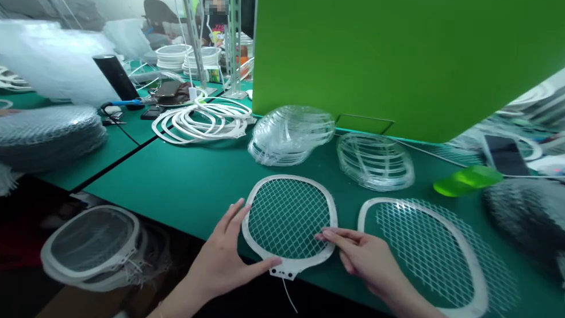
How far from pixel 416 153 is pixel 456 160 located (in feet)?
0.361

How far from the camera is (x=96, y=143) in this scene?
0.396 meters

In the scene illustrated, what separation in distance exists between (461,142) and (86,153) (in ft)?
3.544

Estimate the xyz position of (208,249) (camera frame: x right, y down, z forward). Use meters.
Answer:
(-0.111, 0.177, 0.258)

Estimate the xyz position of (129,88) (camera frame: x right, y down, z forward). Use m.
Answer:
(-0.507, -0.312, 0.492)

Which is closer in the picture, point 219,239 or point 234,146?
point 219,239

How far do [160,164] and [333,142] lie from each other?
48.3cm

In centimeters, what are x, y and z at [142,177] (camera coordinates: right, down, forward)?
(-33.5, 5.8, 37.5)

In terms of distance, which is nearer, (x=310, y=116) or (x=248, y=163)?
(x=248, y=163)

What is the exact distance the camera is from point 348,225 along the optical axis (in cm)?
38.8

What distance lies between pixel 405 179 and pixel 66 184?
0.795 meters

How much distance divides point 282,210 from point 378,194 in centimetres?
23.2

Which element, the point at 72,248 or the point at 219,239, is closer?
the point at 219,239

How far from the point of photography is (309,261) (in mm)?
321

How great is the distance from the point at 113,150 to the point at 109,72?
12.75 inches

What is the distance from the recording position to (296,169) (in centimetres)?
47.8

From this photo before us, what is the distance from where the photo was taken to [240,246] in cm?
31.8

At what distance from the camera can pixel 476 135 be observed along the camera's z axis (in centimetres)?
69.4

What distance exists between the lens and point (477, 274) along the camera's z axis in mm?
371

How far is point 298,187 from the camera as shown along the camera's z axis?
417mm

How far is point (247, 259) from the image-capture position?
302 millimetres
